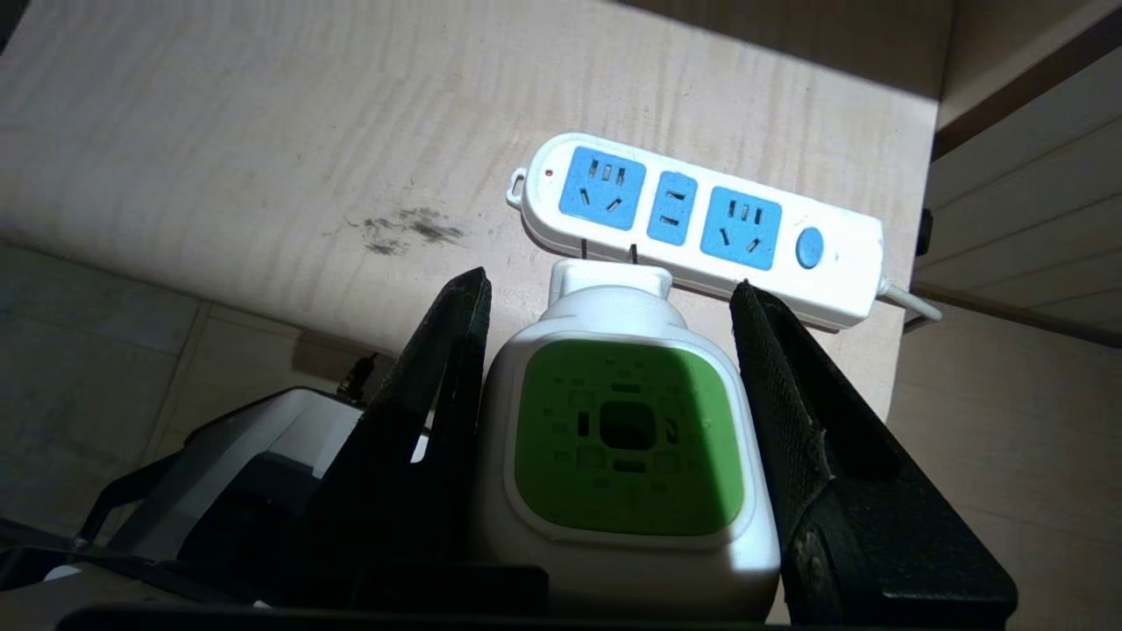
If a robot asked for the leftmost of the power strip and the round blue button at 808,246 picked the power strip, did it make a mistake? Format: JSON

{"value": "no"}

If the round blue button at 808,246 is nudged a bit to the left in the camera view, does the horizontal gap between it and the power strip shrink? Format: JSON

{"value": "yes"}

